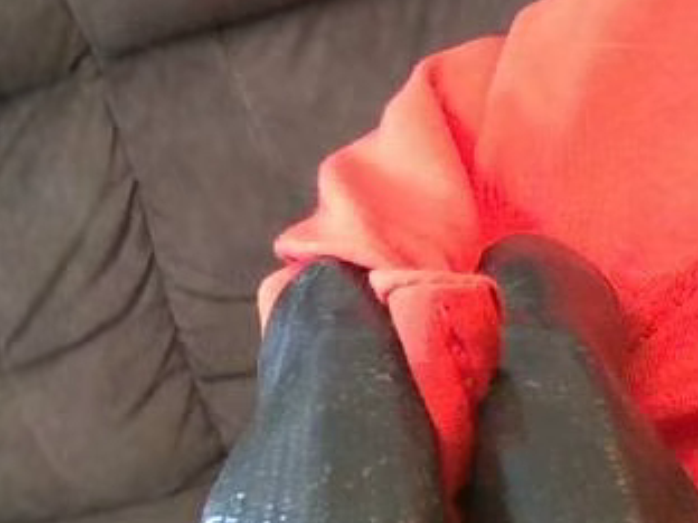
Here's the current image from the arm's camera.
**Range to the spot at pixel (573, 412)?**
roughly 6.2 centimeters

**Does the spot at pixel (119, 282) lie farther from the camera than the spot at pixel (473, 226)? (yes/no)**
yes

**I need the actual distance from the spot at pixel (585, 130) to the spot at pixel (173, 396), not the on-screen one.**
roughly 60.4 centimeters

